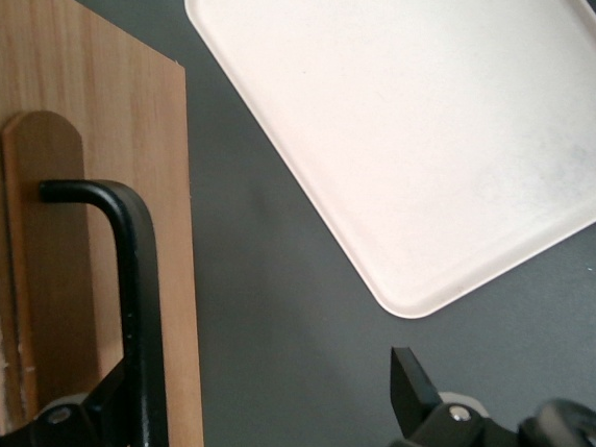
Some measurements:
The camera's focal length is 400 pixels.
camera-nearest of the cream tray located at (413,122) and the handle located at (133,279): the handle
farther item, the surface at (474,203) vs the surface at (76,307): the surface at (474,203)
farther target (the surface at (495,337), the surface at (224,387)): the surface at (224,387)
distance the handle located at (133,279) to the cream tray located at (413,122): 0.304 m
estimated depth of the surface at (304,9): 0.363 m
3D dist the surface at (495,337) to the surface at (304,9): 0.347 m
